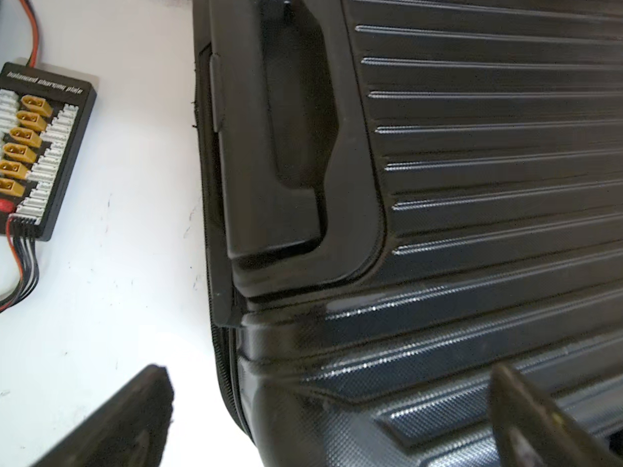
### Do we move right or left to line up with the small connector board at column 22, row 153?
Left.

### How far does the camera sit from the handle at column 273, row 220?
152 mm.

### how much further forward from the fingertips to the small connector board at column 22, row 153
200 mm.

### To center the handle at column 273, row 220 on the gripper's axis, what sideways and vertical motion is required?
Left by 26 mm / up by 8 mm.

